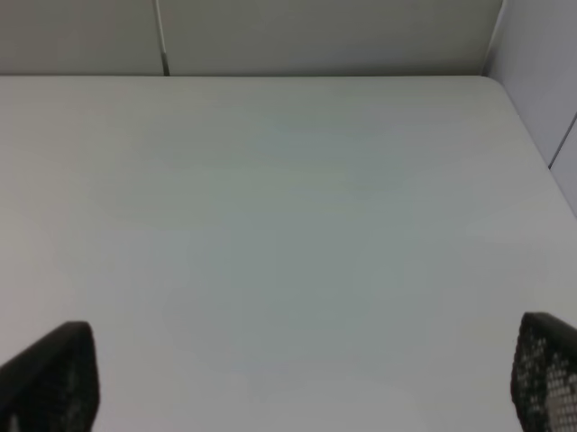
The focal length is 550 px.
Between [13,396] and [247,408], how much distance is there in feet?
0.99

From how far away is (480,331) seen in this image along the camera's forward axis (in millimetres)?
420

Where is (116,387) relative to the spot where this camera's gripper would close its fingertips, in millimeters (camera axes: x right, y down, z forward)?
(-124, 88, 265)

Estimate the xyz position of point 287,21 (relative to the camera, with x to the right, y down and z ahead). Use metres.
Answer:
(-0.005, -0.215, 0.602)

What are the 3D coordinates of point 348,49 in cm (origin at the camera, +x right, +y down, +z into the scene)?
(6.5, -19.4, 63.4)

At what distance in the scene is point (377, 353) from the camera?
1.334 feet

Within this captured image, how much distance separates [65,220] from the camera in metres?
0.49

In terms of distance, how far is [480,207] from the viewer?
0.51 metres

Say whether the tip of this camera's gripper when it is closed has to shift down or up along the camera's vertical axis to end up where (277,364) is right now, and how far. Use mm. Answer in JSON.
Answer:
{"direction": "down", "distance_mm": 76}

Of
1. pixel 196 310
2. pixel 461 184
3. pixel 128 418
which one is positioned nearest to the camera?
pixel 128 418

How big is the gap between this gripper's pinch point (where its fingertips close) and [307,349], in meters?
0.30

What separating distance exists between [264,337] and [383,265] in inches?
4.75

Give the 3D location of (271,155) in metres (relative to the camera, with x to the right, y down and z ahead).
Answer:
(-0.021, -0.064, 0.555)

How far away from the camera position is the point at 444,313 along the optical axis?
0.43 m

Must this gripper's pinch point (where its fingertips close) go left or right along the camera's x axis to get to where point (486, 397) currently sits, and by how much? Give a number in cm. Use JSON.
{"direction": "right", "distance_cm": 13.2}

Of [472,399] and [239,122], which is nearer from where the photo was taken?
[472,399]

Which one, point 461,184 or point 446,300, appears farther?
point 461,184

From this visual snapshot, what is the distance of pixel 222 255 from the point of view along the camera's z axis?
18.35 inches

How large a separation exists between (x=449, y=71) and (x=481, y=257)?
291 millimetres

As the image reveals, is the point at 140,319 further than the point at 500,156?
No

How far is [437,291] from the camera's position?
446 mm

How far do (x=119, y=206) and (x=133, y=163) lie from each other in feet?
0.19

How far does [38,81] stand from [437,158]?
1.470 feet

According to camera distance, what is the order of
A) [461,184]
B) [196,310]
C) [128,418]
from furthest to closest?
[461,184]
[196,310]
[128,418]

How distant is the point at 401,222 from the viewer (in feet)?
1.63

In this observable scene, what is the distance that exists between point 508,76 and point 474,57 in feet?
0.16

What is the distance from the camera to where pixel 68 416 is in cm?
11.2
